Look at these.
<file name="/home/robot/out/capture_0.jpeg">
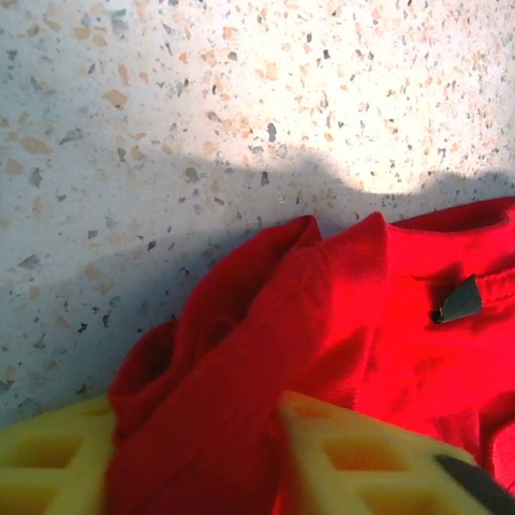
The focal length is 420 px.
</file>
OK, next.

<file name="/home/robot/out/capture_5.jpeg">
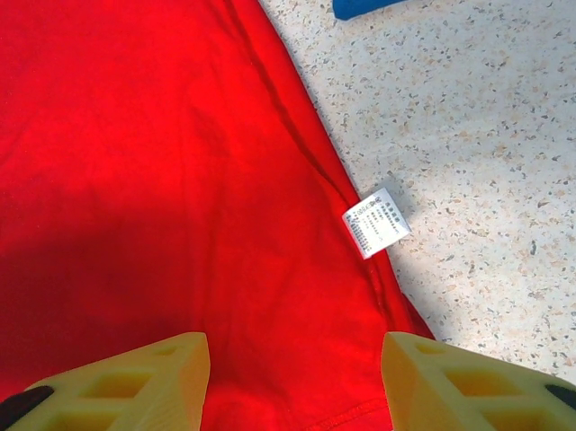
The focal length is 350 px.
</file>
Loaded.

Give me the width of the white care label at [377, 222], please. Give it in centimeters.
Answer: 3.1
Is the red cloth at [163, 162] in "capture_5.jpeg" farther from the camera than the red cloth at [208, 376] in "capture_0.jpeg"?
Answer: yes
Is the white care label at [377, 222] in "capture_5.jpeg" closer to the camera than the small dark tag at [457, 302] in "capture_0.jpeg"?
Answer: no
